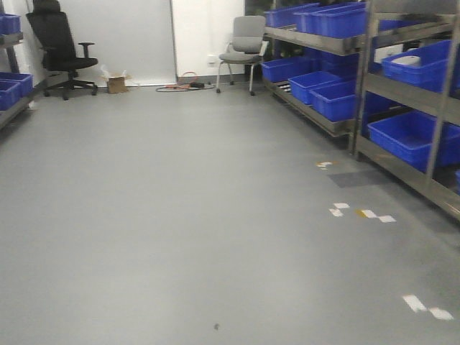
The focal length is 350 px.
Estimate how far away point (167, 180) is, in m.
2.194
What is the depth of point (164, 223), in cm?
175.6
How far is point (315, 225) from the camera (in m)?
1.709
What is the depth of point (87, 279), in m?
1.401
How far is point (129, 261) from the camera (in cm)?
150.0
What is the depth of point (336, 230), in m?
1.641
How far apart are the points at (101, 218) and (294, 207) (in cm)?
100.2
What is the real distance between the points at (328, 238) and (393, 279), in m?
0.335
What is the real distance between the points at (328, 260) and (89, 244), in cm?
105.7
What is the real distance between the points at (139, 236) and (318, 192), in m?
1.007
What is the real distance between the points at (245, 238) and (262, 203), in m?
0.341
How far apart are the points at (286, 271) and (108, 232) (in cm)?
85.4
